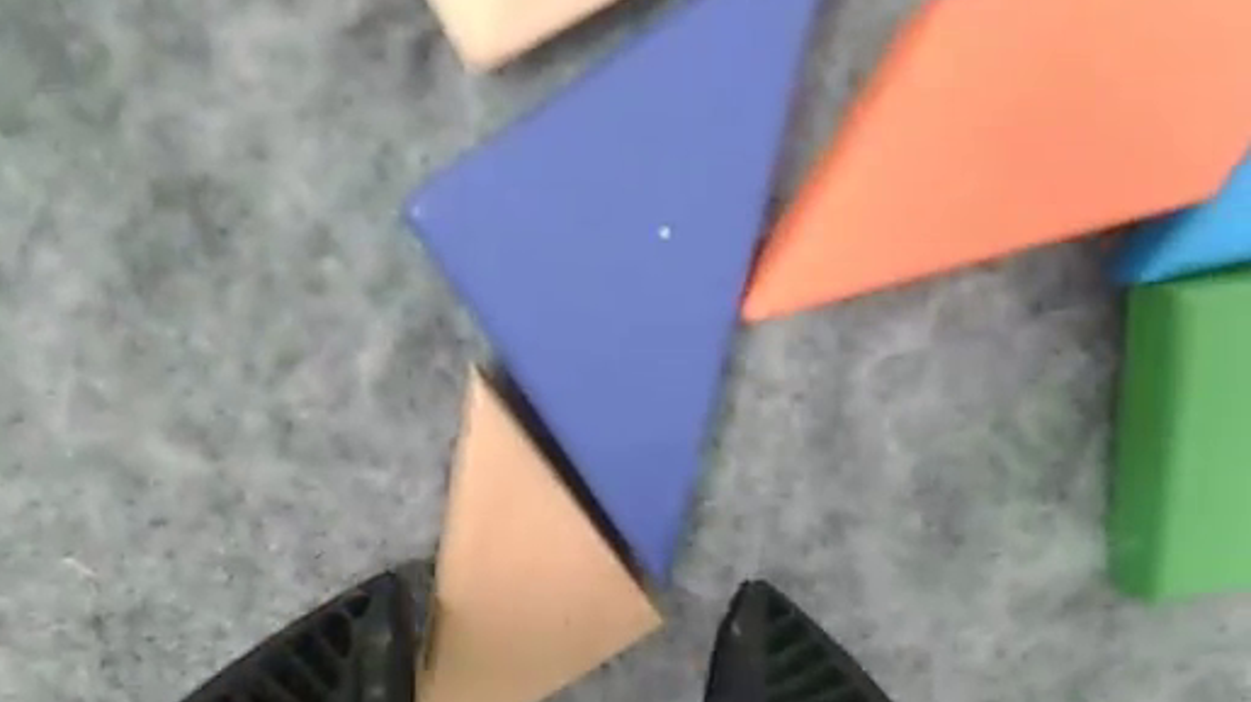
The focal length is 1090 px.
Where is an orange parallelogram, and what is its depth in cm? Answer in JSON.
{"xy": [1021, 108], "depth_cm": 10.5}
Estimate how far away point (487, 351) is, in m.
0.116
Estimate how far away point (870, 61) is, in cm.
11.1
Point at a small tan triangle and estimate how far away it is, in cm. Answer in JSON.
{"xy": [511, 598], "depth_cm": 11.5}
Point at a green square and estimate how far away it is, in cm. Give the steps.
Pixel: (1181, 438)
Opposite edges: (1180, 282), (1180, 596)
Span in the image = 596 − 282 = 314 px
Actual span ≈ 3.5 cm
Distance from the camera = focal length × actual span ÷ span in the image = 1090 × 3.5 ÷ 314 = 12.1 cm
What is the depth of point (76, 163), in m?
0.107
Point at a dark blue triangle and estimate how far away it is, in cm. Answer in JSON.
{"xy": [657, 290], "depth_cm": 10.7}
